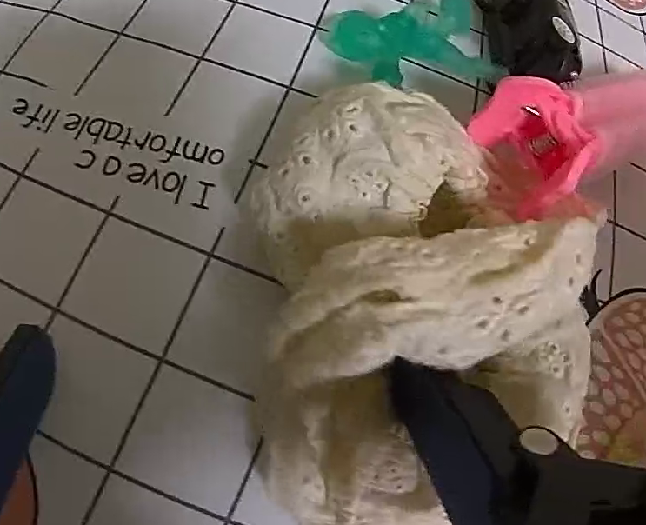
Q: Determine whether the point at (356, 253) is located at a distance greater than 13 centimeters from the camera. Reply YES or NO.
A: NO.
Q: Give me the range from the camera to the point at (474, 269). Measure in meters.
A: 0.10 meters.
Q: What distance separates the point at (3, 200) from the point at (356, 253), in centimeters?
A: 10 centimeters.
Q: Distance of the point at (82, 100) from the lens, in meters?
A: 0.14 meters.
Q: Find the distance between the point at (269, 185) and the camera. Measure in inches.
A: 5 inches.
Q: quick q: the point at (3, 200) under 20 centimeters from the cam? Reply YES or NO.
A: YES.
